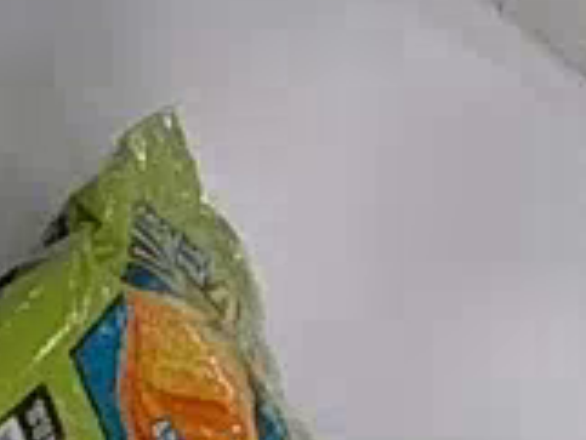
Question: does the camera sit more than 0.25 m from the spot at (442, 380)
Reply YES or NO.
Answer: YES

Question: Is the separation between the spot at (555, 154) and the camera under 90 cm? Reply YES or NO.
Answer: YES

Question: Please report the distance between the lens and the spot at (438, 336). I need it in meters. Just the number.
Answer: 0.367

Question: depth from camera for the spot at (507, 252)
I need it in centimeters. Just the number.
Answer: 43.6

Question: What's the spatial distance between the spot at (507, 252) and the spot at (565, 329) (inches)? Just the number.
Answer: 2.4

